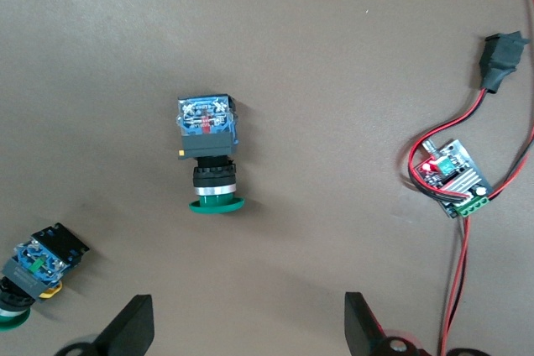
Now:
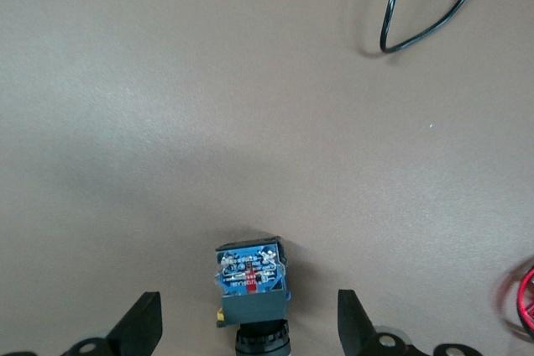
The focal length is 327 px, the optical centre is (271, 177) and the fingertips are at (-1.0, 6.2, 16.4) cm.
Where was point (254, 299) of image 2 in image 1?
[208, 138]
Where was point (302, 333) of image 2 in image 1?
[247, 176]
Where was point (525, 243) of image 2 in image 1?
[424, 117]
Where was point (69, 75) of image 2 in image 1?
out of view
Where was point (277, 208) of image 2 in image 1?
[232, 73]
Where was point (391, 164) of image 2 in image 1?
[330, 44]
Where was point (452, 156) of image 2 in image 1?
[380, 40]
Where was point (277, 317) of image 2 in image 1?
[225, 153]
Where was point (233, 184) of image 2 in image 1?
[197, 51]
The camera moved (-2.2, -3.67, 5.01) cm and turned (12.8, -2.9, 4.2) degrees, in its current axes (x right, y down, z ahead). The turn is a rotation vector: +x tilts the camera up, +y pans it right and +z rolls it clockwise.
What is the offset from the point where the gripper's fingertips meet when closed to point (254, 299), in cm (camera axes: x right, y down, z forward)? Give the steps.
Match in image 1: (208, 138)
Lens distortion: small
Corrected for the turn = (208, 138) rotated by (-12.8, 2.9, -4.2) degrees = (225, 215)
Shift in y = 215 - 299 = -84 px
Pixels from centre = 215 - 177 = 38 px
Depth = (focal length * move down - pixels from centre * move ahead) / shift = (327 * (-3.67) - 38 * 5.01) / (-84) = (-1200.09 - 190.38) / (-84) = -1390.47 / (-84) = 16.6 cm
Right of the camera = (x - centre x) * depth / focal length = (254 - 271) * 16.6 / 327 = -0.9 cm
Down from the camera = (y - centre y) * depth / focal length = (299 - 177) * 16.6 / 327 = 6.2 cm
Offset = (right, down, depth) - fingertips = (-0.9, 6.2, 16.6) - (-1.0, 6.2, 16.4) = (0.1, 0.0, 0.2) cm
Would the fingertips close on that exact spot? yes
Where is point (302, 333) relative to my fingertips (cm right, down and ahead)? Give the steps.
Match in image 1: (247, 176)
Lens distortion: small
Corrected for the turn = (247, 176) rotated by (-12.8, 2.9, -4.2) degrees = (266, 251)
Shift in y = 251 - 333 = -82 px
Pixels from centre = 251 - 177 = 74 px
Depth = (focal length * move down - pixels from centre * move ahead) / shift = (327 * (-3.67) - 74 * 5.01) / (-82) = (-1200.09 - 370.74) / (-82) = -1570.83 / (-82) = 19.2 cm
Right of the camera = (x - centre x) * depth / focal length = (302 - 271) * 19.2 / 327 = 1.8 cm
Down from the camera = (y - centre y) * depth / focal length = (333 - 177) * 19.2 / 327 = 9.2 cm
Offset = (right, down, depth) - fingertips = (1.8, 9.2, 19.2) - (-1.0, 6.2, 16.4) = (2.8, 3.0, 2.8) cm
Would the fingertips close on that exact spot? no
